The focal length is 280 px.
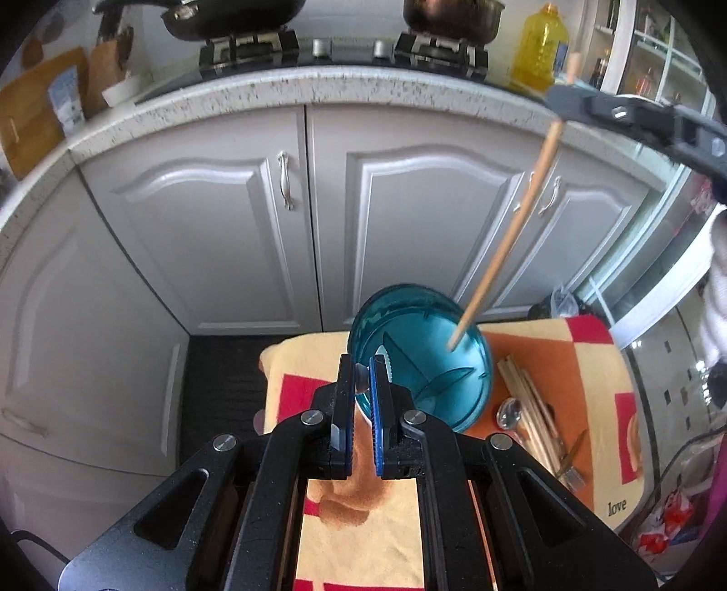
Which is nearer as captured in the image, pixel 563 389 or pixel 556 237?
pixel 563 389

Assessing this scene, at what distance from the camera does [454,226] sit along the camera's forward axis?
52.6cm

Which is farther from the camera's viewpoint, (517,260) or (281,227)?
(517,260)

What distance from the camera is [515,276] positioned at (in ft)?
2.28

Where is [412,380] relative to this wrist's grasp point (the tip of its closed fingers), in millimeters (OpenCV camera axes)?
(45, 36, 97)

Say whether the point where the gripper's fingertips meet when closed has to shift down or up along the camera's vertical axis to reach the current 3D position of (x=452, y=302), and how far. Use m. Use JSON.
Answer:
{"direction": "up", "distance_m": 0.031}

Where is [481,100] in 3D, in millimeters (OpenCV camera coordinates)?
(168, -270, 288)

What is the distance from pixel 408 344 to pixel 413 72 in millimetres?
379

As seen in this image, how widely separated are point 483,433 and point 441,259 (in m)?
0.41

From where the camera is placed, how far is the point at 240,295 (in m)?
0.65

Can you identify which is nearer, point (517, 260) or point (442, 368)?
point (442, 368)

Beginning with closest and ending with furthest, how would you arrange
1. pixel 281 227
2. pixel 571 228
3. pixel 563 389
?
pixel 563 389 < pixel 281 227 < pixel 571 228

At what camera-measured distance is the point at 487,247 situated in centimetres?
58.6

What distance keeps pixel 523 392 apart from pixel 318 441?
0.34 metres

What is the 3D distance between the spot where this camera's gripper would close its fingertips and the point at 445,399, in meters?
0.13

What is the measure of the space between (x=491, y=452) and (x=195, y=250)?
598 millimetres

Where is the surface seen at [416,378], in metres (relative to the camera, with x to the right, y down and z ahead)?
(0.049, 0.069, 0.228)

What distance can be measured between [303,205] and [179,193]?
0.23m

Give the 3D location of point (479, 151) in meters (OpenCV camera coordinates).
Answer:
(0.195, -0.238, 0.384)

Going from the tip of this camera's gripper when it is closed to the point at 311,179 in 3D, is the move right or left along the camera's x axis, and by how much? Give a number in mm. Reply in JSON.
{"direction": "left", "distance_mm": 76}

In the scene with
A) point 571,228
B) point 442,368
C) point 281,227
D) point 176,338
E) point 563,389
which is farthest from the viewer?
point 176,338

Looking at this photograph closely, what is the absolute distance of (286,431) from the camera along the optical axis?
7.0 centimetres

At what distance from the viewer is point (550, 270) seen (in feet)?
2.24

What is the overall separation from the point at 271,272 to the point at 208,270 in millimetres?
147

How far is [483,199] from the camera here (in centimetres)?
47.2

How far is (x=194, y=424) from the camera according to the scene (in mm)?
673

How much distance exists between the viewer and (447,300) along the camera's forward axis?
9.08 inches
